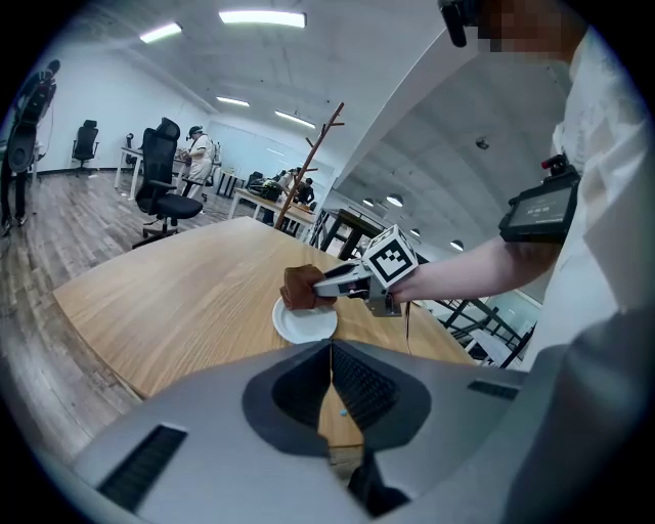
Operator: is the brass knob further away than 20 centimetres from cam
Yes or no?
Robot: not in frame
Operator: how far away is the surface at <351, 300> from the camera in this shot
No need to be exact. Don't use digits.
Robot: forty-eight centimetres
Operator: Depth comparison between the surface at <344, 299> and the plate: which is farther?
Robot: the surface at <344, 299>
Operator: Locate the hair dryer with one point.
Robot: no hair dryer in view
